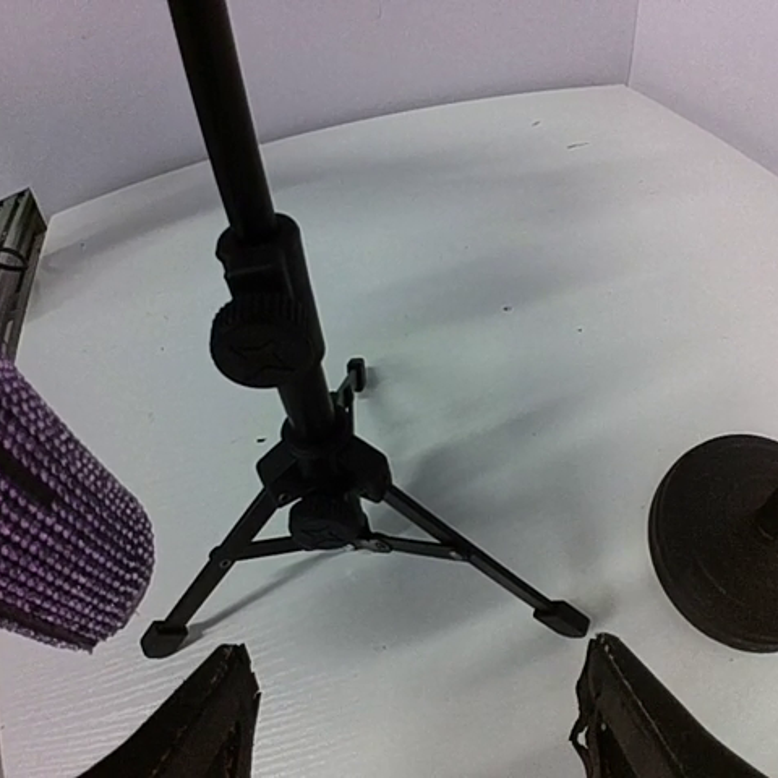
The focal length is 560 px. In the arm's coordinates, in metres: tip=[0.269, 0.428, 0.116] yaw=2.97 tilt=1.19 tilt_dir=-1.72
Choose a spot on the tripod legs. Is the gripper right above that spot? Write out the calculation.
Tripod legs: pixel (318, 488)
Spot straight below the gripper: (429, 739)
Error right in the picture ≈ -0.033 m
Error up in the picture ≈ 0.071 m
Picture right, in the arm's axes = (cos(yaw), sin(yaw)) = (cos(2.97), sin(2.97)) = (-0.985, 0.171)
Picture up, in the arm's axes = (-sin(yaw), cos(yaw)) = (-0.171, -0.985)
Move = error right × picture right + error up × picture up = -0.033 × (-0.985, 0.171) + 0.071 × (-0.171, -0.985) = (0.020, -0.076) m
Goal = tip + move = (0.269, 0.428) + (0.020, -0.076) = (0.289, 0.352) m
Distance to move = √(0.020² + (-0.076)²) = 0.079 m
Lined up (within 0.02 m)? 0.079 ≥ 0.02, so no
